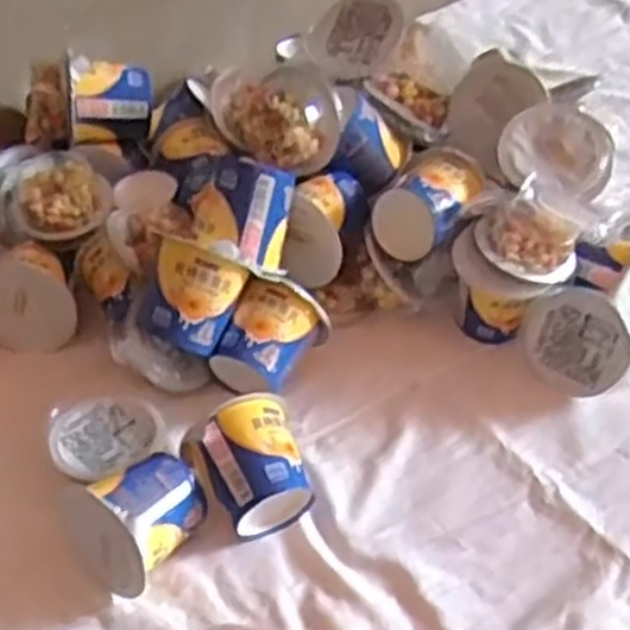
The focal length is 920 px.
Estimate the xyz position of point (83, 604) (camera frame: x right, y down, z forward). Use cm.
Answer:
(-12.6, 15.7, 48.2)

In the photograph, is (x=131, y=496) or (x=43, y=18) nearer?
(x=131, y=496)

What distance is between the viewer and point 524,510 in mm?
529

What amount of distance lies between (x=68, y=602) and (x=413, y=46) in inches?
19.03

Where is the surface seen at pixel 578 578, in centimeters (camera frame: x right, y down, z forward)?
(14.5, 14.5, 48.8)

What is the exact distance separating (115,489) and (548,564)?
242mm

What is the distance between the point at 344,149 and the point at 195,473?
0.836 feet

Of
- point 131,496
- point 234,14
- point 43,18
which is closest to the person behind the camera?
point 131,496

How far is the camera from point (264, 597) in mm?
486

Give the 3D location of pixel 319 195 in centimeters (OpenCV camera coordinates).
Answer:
(0.3, -7.6, 62.7)

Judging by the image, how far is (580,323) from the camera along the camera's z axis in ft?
1.939

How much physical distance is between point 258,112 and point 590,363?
0.896 feet

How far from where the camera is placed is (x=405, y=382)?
2.011 ft

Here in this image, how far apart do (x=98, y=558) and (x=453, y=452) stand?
8.83 inches

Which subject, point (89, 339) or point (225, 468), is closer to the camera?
point (225, 468)

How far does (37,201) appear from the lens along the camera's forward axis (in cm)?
63.5

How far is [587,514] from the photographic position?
1.715ft

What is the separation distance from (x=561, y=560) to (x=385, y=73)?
0.377 meters

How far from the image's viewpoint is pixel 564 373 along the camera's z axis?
60.3 centimetres

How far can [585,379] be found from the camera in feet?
1.956

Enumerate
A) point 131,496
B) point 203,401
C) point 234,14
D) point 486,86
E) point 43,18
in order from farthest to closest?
point 234,14 → point 43,18 → point 486,86 → point 203,401 → point 131,496

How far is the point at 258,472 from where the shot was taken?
0.492m
